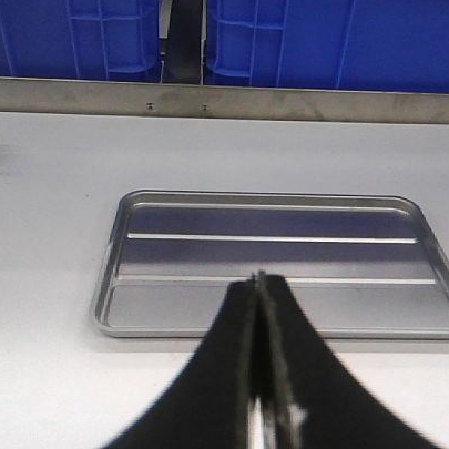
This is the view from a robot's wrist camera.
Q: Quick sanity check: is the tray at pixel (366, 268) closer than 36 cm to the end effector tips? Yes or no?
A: yes
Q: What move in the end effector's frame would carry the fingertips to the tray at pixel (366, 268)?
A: 7.8 cm to the right, 12.9 cm down, 23.8 cm forward
